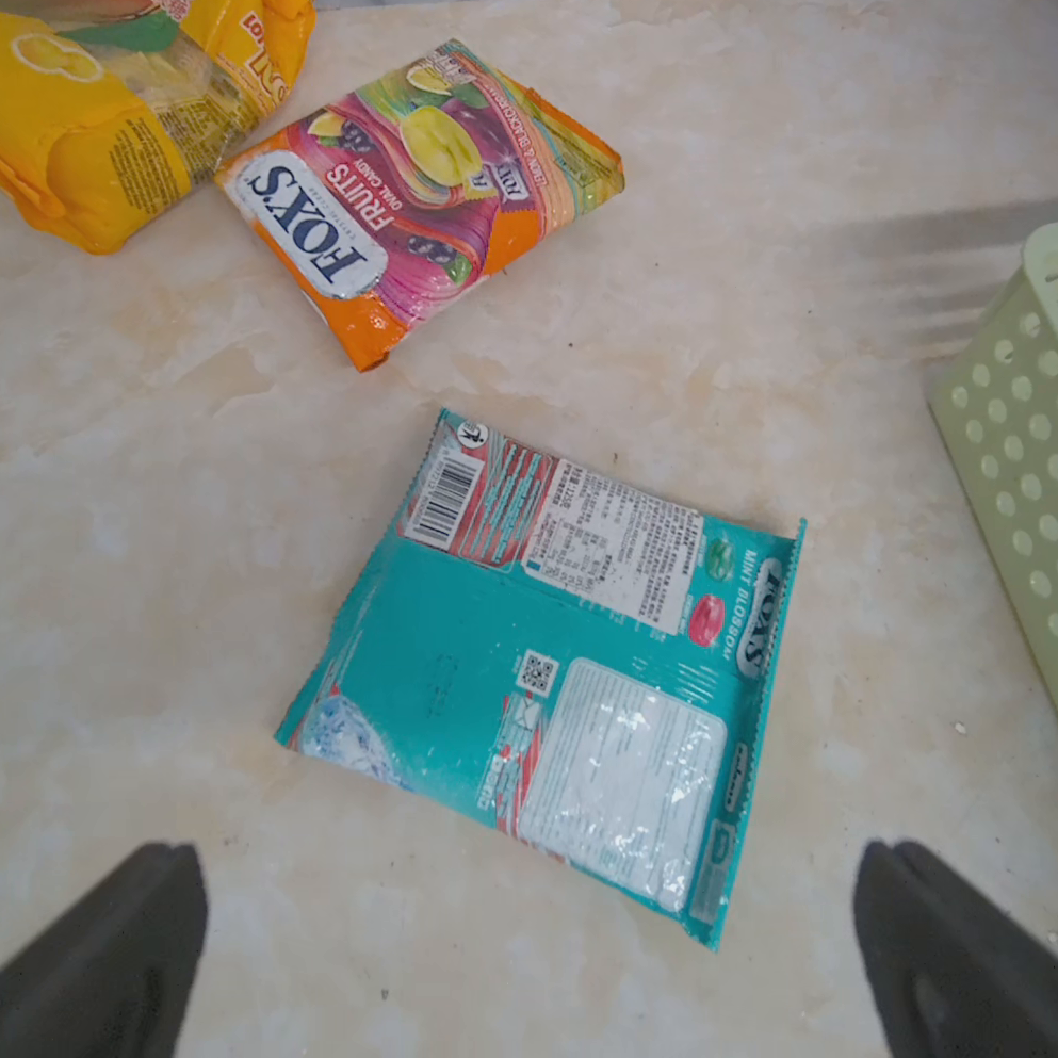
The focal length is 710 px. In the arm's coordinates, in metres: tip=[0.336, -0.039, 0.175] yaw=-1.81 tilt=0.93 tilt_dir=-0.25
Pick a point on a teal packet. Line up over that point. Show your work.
Teal packet: at (557, 664)
Going straight down, the gripper lands at: (499, 846)
Error right in the picture: about 0.021 m
Error up in the picture: about 0.053 m
Picture right, in the arm's axes = (cos(yaw), sin(yaw)) = (cos(-1.81), sin(-1.81)) = (-0.237, -0.972)
Picture up, in the arm's axes = (-sin(yaw), cos(yaw)) = (0.972, -0.237)
Move = error right * picture right + error up * picture up = 0.021 * (-0.237, -0.972) + 0.053 * (0.972, -0.237) = (0.047, -0.033) m
Goal = tip + move = (0.336, -0.039) + (0.047, -0.033) = (0.383, -0.072) m
Distance to move = sqrt(0.047^2 + (-0.033)^2) = 0.057 m
Lined up to begin with (within 0.02 m)? 0.057 >= 0.02, so no
